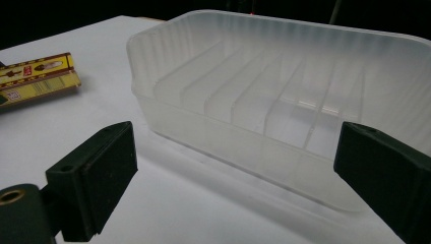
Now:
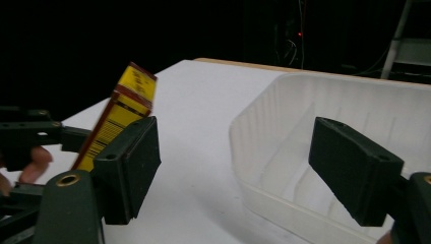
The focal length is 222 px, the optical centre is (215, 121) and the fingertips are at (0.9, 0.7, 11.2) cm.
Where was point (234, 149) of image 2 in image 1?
[134, 67]
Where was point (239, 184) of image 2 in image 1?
[140, 104]
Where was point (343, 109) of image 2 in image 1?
[247, 47]
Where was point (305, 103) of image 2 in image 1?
[216, 41]
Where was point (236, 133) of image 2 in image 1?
[136, 51]
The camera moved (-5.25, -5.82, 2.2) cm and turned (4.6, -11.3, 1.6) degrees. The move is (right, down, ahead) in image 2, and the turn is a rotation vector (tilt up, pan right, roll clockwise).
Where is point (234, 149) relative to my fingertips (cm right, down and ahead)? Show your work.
Same point in image 1: (134, 67)
Lens distortion: small
Without the rotation = (134, 67) rotated by (-4.6, 11.3, -1.6) degrees = (181, 89)
Disparity in y = 89 - 149 = -60 px
Pixels from centre = 89 - 121 = -32 px
Depth = (focal length × move down - pixels from centre × move ahead) / disparity = (222 × (-5.82) - (-32) × 2.2) / (-60) = (-1292.04 - (-70.4)) / (-60) = -1221.64 / (-60) = 20.4 cm
Right of the camera = (x - centre x) × depth / focal length = (234 - 215) × 20.4 / 222 = 1.7 cm
Down from the camera = (y - centre y) × depth / focal length = (149 - 121) × 20.4 / 222 = 2.6 cm
Offset = (right, down, depth) - fingertips = (1.7, 2.6, 20.4) - (0.9, 0.7, 11.2) = (0.8, 1.9, 9.2) cm
If I closed now, would that point be between the fingertips? no
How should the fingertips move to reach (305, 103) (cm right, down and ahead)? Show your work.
Same point in image 1: (216, 41)
Lens distortion: small
Without the rotation = (216, 41) rotated by (-4.6, 11.3, -1.6) degrees = (258, 59)
Disparity in x = 258 - 305 = -47 px
Pixels from centre = 258 - 215 = 43 px
Depth = (focal length × move right - pixels from centre × move ahead) / disparity = (222 × (-5.25) - 43 × 2.2) / (-47) = (-1165.5 - 94.6) / (-47) = -1260.1 / (-47) = 26.8 cm
Right of the camera ≈ 11.0 cm
Down from the camera ≈ -2.3 cm
Offset = (right, down, depth) - fingertips = (11.0, -2.3, 26.8) - (0.9, 0.7, 11.2) = (10.1, -3.0, 15.6) cm
If I closed now, would that point be between the fingertips? no
